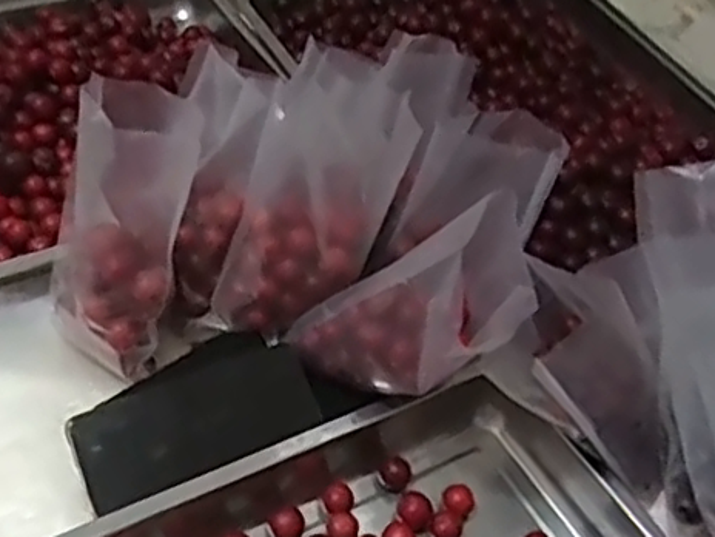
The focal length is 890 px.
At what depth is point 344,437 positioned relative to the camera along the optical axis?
0.651 metres

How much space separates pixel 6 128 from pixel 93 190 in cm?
27.8

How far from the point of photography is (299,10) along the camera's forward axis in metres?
1.002

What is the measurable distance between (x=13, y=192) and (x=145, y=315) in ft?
0.655

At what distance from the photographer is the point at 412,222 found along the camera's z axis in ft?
2.134

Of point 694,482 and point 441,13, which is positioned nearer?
point 694,482

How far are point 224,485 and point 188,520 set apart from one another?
0.111ft

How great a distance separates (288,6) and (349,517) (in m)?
0.622

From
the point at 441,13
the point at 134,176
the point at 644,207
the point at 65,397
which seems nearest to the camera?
the point at 134,176

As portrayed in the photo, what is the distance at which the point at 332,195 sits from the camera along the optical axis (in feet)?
1.920

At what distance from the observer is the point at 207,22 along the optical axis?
3.304 feet

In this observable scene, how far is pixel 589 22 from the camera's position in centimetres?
102.5

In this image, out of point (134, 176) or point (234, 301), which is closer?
point (134, 176)

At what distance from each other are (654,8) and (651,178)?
1.614 ft

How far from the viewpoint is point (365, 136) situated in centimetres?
57.0

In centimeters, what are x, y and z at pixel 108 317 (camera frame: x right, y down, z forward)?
(-17.8, 3.5, 63.0)

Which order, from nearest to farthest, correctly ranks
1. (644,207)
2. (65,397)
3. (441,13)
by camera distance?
(65,397) < (644,207) < (441,13)

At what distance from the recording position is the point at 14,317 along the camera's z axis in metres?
0.715

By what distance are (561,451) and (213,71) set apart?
0.383 meters

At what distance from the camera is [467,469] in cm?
68.4

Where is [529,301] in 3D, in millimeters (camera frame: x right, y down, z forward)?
(102, 20, 533)

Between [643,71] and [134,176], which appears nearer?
[134,176]

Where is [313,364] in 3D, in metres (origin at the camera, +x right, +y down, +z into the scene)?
(-0.032, 0.069, 0.636)
